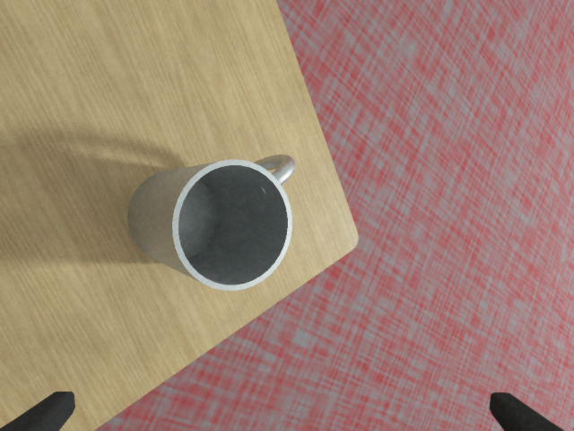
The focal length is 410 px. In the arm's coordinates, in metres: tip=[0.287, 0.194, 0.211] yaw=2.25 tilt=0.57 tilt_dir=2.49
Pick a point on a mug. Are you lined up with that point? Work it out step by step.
Mug: at (216, 220)
Going straight down, the gripper lands at: (118, 270)
Offset right in the picture ≈ 0.072 m
Offset up in the picture ≈ 0.034 m
Picture right, in the arm's axes = (cos(yaw), sin(yaw)) = (cos(2.25), sin(2.25)) = (-0.628, 0.778)
Picture up, in the arm's axes = (-sin(yaw), cos(yaw)) = (-0.778, -0.628)
Move = offset right × picture right + offset up × picture up = 0.072 × (-0.628, 0.778) + 0.034 × (-0.778, -0.628) = (-0.072, 0.035) m
Goal = tip + move = (0.287, 0.194) + (-0.072, 0.035) = (0.215, 0.229) m
Length of the move = √((-0.072)² + 0.035²) = 0.080 m
Lined up (within 0.02 m)? 0.080 ≥ 0.02, so no
